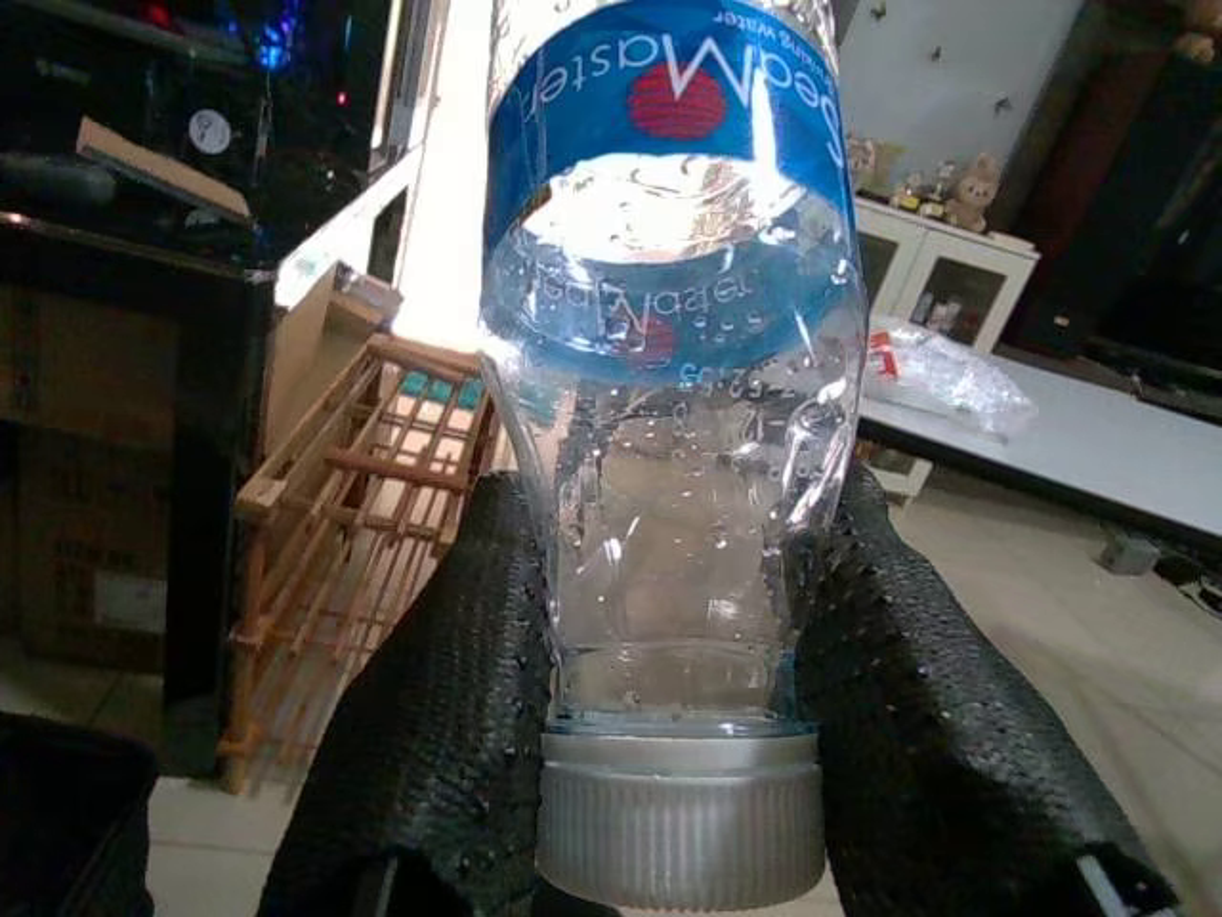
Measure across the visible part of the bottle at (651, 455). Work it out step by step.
Real size ≈ 3.7 cm
Opposite edges: (518, 455), (848, 455)
Size in the image = 848 - 518 = 330 px
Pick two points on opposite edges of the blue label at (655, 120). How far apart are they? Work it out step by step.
Real size ≈ 4.3 cm
Opposite edges: (491, 136), (837, 103)
Size in the image = √((837 - 491)² + (136 - 103)²) = 348 px
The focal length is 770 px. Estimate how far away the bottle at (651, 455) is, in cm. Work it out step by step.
Depth = focal length × real size / size in the image = 770 × 3.7 / 330 = 8.6 cm
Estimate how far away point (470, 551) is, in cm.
7.8
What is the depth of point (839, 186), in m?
0.093
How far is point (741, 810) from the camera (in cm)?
6.8
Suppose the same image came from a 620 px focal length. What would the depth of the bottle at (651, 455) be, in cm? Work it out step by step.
Depth = focal length × real size / size in the image = 620 × 3.7 / 330 = 7.0 cm
